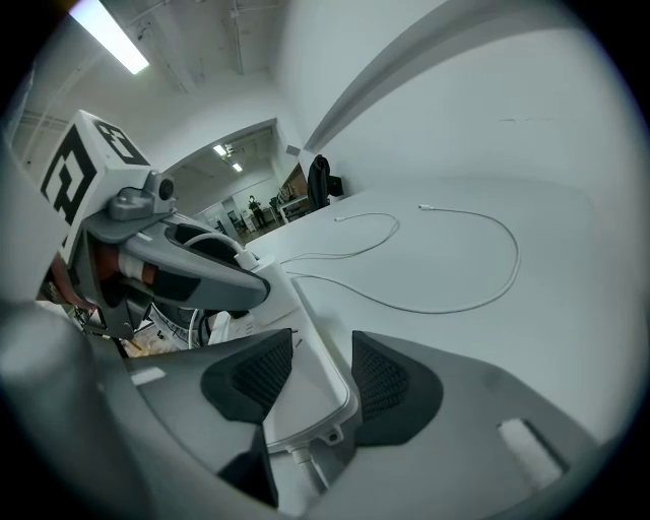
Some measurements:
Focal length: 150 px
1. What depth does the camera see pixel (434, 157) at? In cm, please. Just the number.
68
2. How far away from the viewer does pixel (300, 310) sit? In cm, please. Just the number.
15
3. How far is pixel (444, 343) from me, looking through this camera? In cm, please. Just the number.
9
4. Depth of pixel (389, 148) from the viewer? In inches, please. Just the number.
37
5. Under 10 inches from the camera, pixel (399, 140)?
no
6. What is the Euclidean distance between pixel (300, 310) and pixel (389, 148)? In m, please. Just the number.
1.28
